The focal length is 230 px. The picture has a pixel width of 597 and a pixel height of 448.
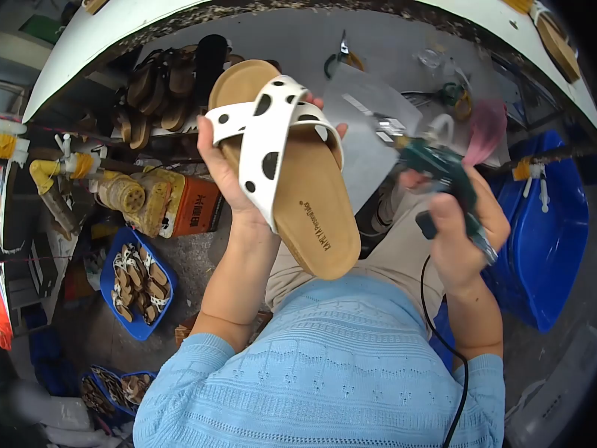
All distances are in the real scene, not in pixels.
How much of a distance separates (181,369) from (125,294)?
3.896 ft

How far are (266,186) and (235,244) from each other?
0.094m

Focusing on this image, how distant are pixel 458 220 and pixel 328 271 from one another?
0.133 meters

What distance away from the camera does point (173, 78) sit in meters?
0.440

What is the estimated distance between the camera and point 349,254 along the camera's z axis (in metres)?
0.236

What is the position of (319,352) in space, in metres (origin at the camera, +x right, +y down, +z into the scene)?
(0.023, 0.123, 0.198)

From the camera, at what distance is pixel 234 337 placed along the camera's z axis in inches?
11.43

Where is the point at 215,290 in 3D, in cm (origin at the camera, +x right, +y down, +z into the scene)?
(-11.6, 9.4, 30.0)

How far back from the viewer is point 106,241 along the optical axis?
108.3 centimetres

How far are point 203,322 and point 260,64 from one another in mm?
354

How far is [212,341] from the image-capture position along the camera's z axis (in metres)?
0.254

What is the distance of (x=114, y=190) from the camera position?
55.2 centimetres

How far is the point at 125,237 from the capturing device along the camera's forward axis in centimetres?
102.1

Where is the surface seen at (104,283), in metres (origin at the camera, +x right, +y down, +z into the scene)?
(-1.219, 0.377, 1.040)

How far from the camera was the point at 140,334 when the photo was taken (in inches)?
40.88

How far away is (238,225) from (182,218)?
2.118ft

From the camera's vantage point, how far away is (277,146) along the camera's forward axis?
0.167 m
